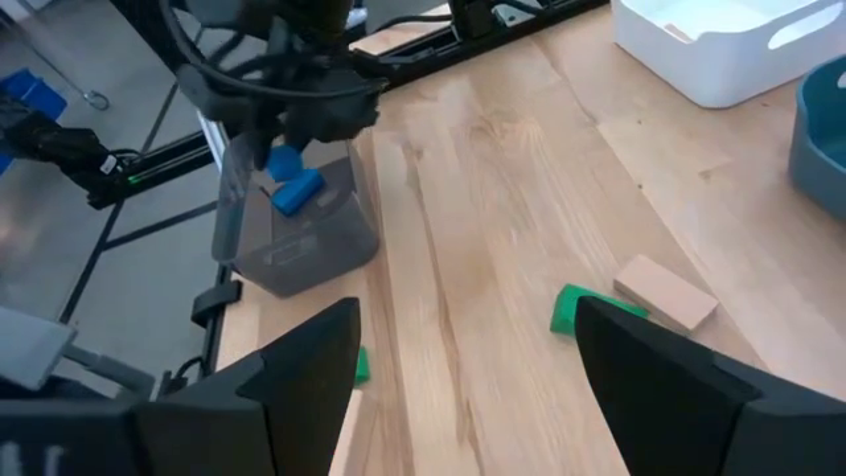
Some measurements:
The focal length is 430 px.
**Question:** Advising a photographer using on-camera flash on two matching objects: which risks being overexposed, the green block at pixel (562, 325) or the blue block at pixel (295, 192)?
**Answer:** The green block.

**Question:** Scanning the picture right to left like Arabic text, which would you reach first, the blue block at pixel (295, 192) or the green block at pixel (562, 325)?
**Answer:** The green block.

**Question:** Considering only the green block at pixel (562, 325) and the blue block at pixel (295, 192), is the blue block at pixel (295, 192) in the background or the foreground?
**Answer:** The background.

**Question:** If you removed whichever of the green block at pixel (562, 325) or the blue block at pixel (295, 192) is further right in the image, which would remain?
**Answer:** The blue block.

